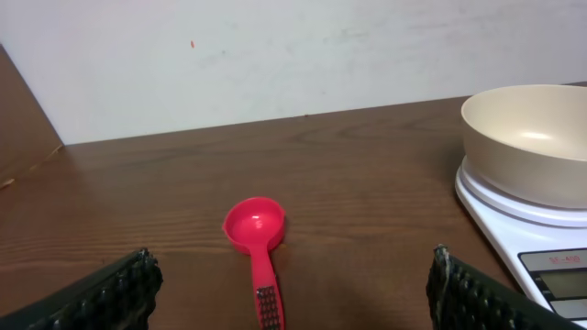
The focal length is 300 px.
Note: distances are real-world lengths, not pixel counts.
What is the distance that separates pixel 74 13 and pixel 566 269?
75.7cm

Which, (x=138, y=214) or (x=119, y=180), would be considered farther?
(x=119, y=180)

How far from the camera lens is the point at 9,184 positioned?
0.537 metres

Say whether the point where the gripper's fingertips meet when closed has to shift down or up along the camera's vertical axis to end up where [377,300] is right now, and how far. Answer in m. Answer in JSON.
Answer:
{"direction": "down", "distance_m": 0.082}

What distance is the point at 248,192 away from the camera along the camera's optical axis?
0.418 m

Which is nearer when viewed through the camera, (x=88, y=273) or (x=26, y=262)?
(x=88, y=273)

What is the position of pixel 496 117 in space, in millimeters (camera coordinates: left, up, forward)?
(-237, 56, 349)

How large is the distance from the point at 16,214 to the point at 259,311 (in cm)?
44.3

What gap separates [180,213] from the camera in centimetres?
39.8

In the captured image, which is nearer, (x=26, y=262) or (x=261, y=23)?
(x=26, y=262)

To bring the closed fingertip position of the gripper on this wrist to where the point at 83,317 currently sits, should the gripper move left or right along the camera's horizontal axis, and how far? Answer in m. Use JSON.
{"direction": "left", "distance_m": 0.048}

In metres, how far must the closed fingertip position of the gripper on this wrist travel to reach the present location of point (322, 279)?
0.201

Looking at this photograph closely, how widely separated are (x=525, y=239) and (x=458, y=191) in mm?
84

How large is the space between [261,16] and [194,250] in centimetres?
40.5

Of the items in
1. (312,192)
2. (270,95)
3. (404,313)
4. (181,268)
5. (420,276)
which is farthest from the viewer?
(270,95)

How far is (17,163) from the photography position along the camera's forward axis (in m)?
0.555

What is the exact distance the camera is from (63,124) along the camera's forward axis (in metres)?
0.632

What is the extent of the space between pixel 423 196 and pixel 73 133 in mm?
708

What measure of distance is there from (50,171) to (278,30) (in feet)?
1.651

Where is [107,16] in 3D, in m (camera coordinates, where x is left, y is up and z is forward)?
(0.334, 0.265, 0.522)

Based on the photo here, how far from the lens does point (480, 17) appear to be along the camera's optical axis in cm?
51.7

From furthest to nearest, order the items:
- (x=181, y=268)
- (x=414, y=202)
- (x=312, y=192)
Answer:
(x=312, y=192), (x=414, y=202), (x=181, y=268)

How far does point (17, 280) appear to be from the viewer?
1.095 ft

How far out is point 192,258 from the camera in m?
0.325

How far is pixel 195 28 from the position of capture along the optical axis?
20.92 inches

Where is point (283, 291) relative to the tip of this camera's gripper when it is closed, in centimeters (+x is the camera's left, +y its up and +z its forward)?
(1.0, -8.3, 17.9)

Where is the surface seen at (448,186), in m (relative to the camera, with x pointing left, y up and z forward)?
(-0.188, -0.026, 0.368)
